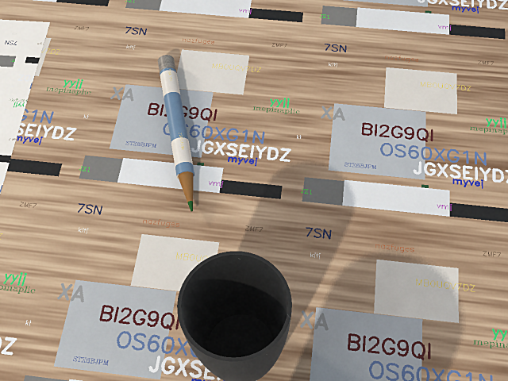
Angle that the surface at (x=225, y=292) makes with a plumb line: 6°
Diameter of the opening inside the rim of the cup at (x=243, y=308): 5.9 cm
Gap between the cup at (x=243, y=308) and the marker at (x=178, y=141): 7.8 cm
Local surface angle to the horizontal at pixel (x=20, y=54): 0°
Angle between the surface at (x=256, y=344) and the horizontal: 0°
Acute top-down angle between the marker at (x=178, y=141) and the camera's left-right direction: 79°
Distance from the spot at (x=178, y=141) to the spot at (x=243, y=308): 13.8 cm
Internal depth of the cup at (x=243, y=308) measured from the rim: 8.8 cm
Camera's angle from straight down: 28°
